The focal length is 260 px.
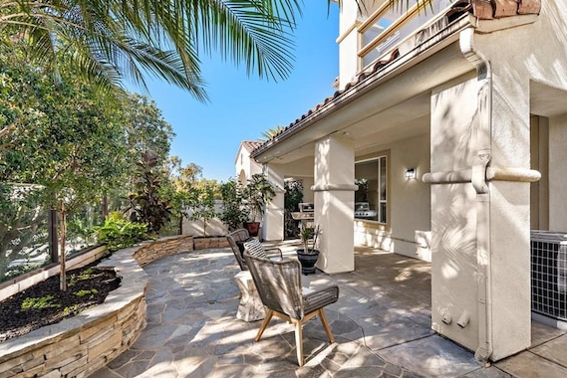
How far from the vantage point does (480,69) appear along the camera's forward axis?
9.49 feet

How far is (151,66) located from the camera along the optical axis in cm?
422

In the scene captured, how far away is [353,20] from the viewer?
8.84 metres

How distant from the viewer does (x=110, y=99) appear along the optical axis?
4566mm

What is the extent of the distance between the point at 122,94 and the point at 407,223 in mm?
7690

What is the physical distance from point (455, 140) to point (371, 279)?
3.63 m

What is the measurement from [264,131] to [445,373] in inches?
600

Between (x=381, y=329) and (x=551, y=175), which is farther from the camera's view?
(x=551, y=175)

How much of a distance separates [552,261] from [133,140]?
1952cm

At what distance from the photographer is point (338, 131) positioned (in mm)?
5874

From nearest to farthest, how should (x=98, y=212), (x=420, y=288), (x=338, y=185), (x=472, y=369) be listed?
(x=472, y=369)
(x=420, y=288)
(x=338, y=185)
(x=98, y=212)

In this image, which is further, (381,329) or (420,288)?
(420,288)

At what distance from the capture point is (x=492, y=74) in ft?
9.40

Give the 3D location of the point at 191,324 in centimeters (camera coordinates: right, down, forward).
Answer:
(-136, 203, 391)

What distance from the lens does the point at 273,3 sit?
8.46 ft

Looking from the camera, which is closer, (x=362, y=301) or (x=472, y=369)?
(x=472, y=369)

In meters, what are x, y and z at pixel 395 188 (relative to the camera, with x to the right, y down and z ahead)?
(3.51, -0.01, 8.21)

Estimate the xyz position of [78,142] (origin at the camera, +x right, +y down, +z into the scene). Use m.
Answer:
(-2.94, -0.66, 3.87)

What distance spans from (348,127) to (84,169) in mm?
4738

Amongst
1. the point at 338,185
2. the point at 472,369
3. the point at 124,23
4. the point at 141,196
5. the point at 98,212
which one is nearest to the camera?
the point at 472,369

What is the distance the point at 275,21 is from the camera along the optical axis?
3.00 meters

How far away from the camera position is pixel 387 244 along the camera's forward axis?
8.58 metres

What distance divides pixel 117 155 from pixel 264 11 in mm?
3507
